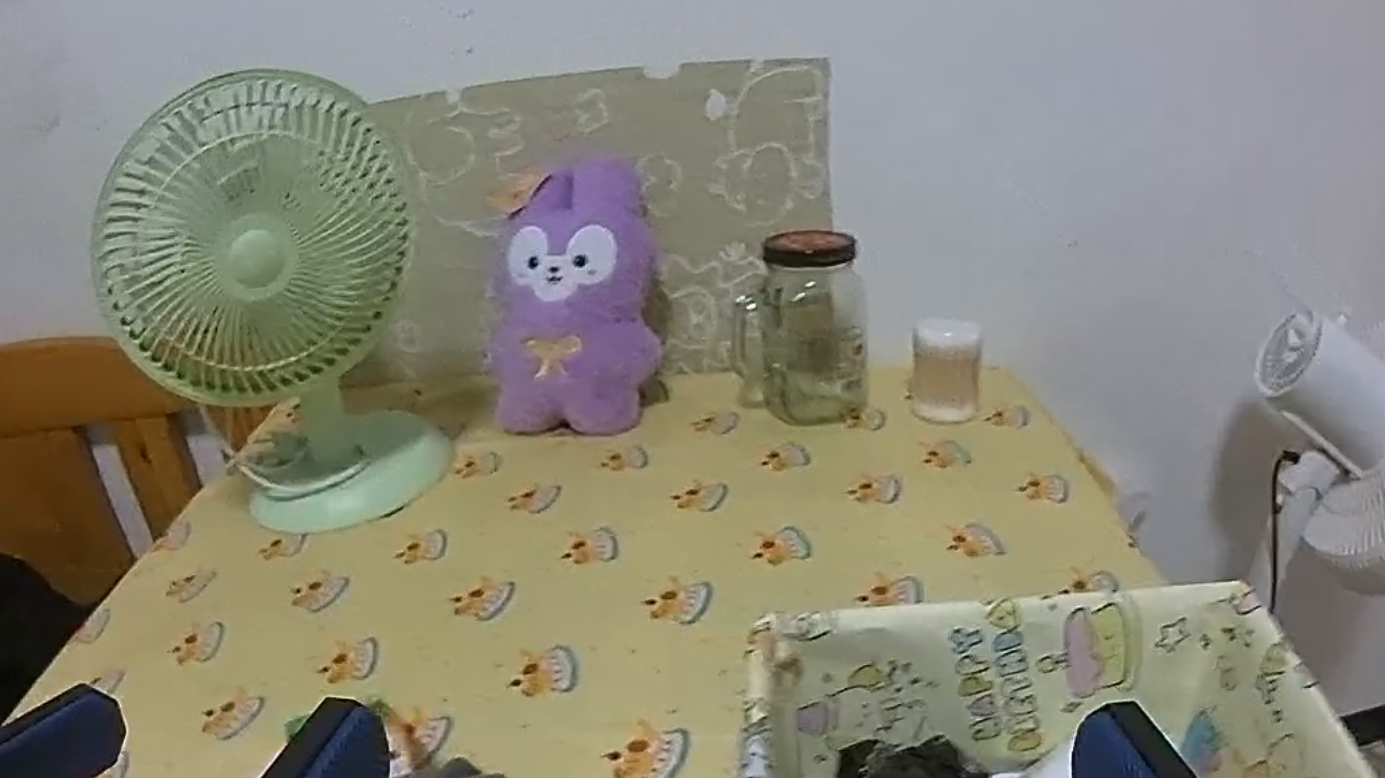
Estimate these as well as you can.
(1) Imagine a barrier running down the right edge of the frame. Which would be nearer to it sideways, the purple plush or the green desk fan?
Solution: The purple plush
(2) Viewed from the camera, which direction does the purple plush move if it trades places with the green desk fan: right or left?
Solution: Left
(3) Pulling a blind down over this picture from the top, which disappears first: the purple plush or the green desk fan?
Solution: The green desk fan
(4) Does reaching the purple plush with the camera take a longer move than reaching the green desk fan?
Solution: Yes
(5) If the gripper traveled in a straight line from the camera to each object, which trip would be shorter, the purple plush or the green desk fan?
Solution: The green desk fan
